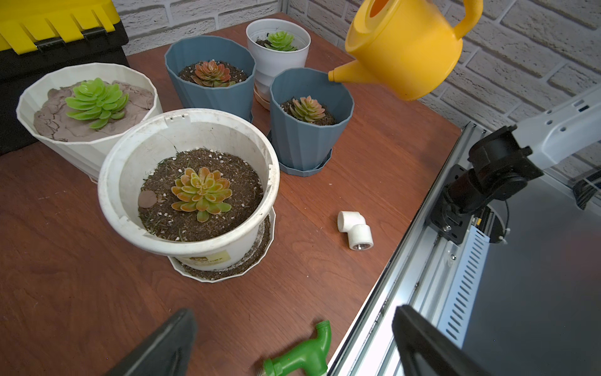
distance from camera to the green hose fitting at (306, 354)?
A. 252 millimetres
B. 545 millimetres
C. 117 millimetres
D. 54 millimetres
A
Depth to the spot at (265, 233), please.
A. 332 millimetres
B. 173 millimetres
A
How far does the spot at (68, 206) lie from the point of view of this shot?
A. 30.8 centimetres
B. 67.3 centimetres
A
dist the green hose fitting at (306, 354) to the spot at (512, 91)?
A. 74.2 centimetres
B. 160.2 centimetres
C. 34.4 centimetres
A
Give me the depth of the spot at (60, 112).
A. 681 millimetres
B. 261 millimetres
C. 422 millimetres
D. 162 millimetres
B
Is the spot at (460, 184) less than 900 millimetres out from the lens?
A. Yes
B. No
A
